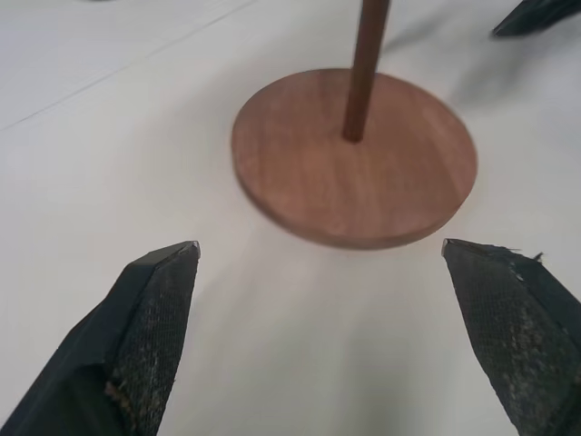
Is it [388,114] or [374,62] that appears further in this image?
[388,114]

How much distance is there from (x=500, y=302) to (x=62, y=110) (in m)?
0.269

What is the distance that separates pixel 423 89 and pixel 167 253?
0.213 m

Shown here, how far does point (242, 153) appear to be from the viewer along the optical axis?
0.651 feet

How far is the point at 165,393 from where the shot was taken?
7.5 cm

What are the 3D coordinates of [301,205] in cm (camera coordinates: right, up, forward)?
(0.4, 0.7, 17.7)

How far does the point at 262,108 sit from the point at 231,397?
16.0cm

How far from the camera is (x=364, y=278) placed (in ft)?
0.545

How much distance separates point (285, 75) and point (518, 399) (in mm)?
242

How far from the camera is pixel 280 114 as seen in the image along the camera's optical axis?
0.711 feet

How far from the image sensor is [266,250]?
0.572 ft

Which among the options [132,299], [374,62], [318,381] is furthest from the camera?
[374,62]

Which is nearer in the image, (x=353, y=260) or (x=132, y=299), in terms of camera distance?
(x=132, y=299)

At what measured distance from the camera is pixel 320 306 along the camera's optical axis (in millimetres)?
157

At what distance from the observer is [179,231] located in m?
0.180

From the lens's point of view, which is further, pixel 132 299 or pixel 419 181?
pixel 419 181

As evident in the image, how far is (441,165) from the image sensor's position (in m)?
0.197

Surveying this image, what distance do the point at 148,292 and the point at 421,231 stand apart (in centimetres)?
13.8

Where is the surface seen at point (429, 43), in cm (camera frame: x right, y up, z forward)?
(11.1, 14.4, 29.3)

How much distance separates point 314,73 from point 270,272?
149mm

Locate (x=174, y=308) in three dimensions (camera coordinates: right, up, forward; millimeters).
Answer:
(-27, -20, 82)

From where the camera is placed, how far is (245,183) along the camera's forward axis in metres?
0.189

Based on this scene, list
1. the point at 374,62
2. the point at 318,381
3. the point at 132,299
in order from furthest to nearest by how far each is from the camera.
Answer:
the point at 374,62 > the point at 318,381 > the point at 132,299
